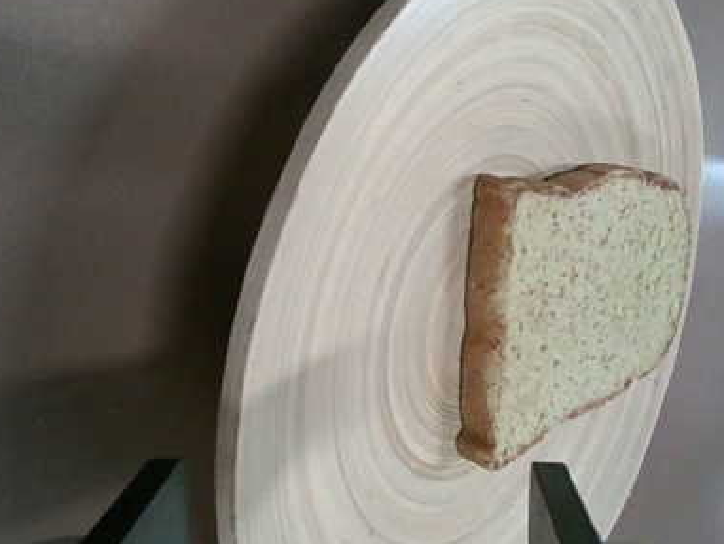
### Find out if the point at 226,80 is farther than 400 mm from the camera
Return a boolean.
false

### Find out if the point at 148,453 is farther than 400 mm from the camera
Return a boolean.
false

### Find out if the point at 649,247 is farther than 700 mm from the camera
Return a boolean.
false

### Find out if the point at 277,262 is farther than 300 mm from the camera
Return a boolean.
false

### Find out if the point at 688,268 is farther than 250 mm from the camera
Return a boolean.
true

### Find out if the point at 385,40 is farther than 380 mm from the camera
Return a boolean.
false

